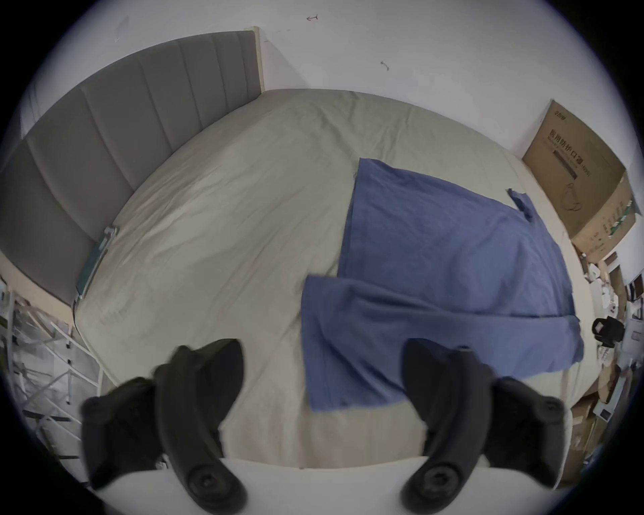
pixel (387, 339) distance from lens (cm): 17
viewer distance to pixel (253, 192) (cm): 27
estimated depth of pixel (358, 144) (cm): 36
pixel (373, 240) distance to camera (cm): 23
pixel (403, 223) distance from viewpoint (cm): 24
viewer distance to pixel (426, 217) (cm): 26
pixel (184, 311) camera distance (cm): 18
